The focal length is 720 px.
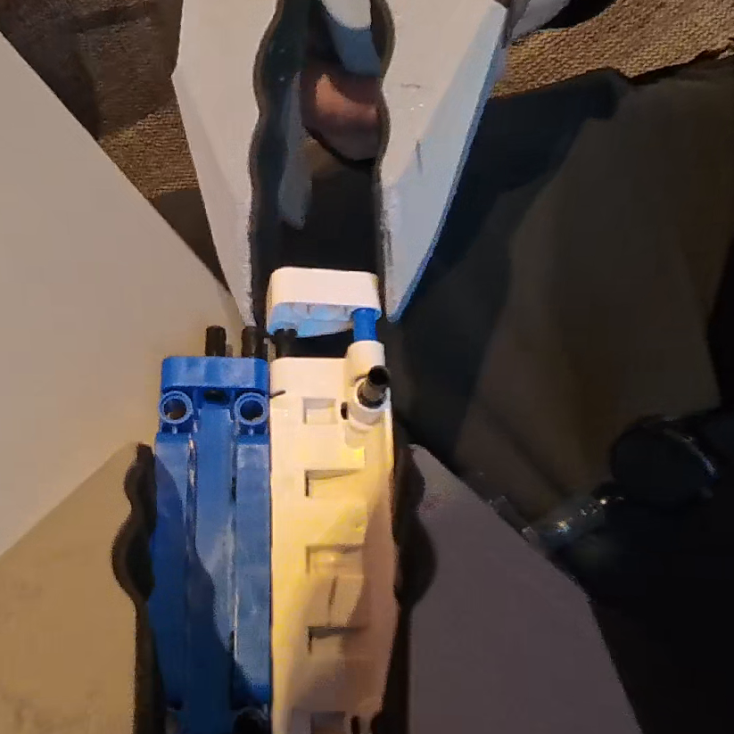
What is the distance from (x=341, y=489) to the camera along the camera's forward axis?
146mm

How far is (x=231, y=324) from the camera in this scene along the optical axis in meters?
0.17

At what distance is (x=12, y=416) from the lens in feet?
0.51

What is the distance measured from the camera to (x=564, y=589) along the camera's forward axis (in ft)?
0.31

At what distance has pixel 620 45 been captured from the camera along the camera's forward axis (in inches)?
45.35

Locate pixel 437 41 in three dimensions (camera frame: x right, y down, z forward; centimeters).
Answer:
(1.2, -6.2, 16.6)

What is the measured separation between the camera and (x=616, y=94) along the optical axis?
0.34 metres

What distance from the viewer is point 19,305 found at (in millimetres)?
169

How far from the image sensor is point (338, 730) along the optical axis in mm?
123

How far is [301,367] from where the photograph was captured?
0.510ft
